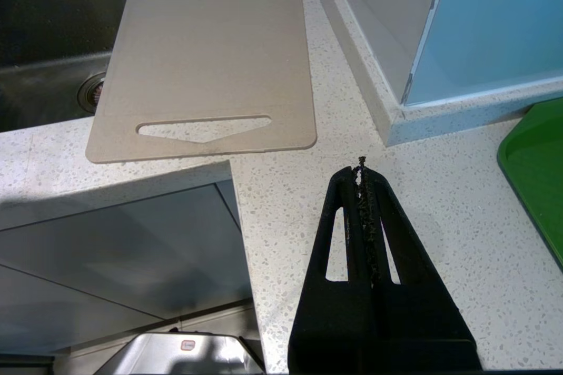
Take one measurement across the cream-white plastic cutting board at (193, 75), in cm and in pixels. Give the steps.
Real size ≈ 24.0 cm
Edge pixels: (104, 82), (308, 67)
Size in pixels = √((308 - 104)² + (82 - 67)²) = 205 px
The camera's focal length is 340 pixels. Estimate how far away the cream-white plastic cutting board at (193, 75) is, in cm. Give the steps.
Distance = focal length × real size / size in pixels = 340 × 24.0 / 205 = 39.8 cm
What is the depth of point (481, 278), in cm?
29.6
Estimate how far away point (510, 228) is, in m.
0.327
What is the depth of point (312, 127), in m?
0.371
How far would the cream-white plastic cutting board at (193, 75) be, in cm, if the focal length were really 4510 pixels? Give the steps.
Distance = focal length × real size / size in pixels = 4510 × 24.0 / 205 = 528.0 cm
